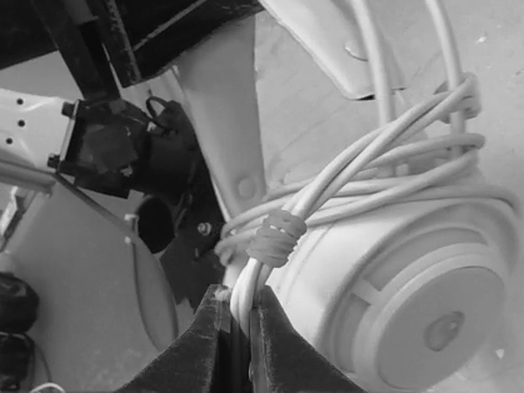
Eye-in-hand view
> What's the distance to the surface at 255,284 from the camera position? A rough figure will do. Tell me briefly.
12cm or so.
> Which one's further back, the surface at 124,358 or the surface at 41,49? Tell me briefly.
I'd go with the surface at 124,358.
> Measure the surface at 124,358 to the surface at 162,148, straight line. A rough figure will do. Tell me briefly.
Around 24cm.
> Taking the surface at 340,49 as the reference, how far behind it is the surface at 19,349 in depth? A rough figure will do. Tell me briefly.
The gap is 56cm.
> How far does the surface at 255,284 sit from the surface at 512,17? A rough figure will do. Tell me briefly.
Straight line: 33cm.
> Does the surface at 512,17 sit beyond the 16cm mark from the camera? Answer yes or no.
yes
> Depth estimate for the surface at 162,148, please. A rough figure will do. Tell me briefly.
55cm.
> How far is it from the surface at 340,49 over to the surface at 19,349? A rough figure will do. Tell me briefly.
That's roughly 72cm.
